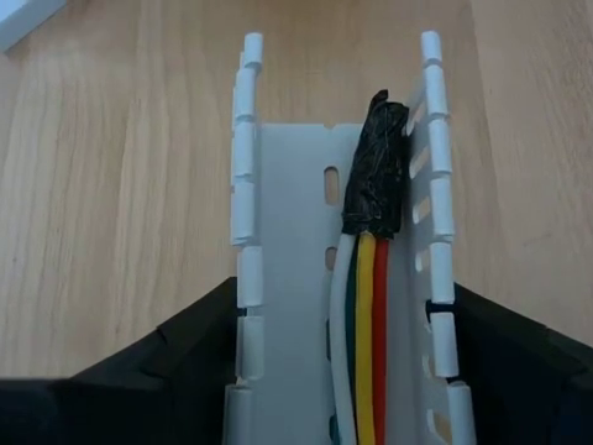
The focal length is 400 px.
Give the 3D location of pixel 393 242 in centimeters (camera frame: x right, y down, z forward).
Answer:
(2.6, 0.5, 10.7)

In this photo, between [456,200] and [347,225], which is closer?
[347,225]

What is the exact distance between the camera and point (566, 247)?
119mm

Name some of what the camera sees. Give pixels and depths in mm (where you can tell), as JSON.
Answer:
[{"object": "duct", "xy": [284, 223], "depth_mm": 115}, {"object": "cables", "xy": [360, 334]}]

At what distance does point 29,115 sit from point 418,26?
0.458 feet

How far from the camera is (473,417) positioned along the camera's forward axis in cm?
8.4

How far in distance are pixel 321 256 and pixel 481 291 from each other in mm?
50

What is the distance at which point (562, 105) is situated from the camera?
0.430 ft

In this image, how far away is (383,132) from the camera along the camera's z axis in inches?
4.16

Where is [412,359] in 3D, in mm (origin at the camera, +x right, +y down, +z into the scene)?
(29, 34, 98)

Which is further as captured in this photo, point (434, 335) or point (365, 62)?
point (365, 62)

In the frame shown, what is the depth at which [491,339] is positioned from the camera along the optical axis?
76 mm

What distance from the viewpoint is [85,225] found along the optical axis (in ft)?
0.42

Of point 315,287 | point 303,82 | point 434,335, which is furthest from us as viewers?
point 303,82

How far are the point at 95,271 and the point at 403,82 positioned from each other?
11.8 centimetres

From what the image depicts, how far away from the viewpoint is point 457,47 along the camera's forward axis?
138 mm

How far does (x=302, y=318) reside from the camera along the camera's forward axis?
10.7 centimetres

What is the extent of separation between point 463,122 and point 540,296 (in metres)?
0.06
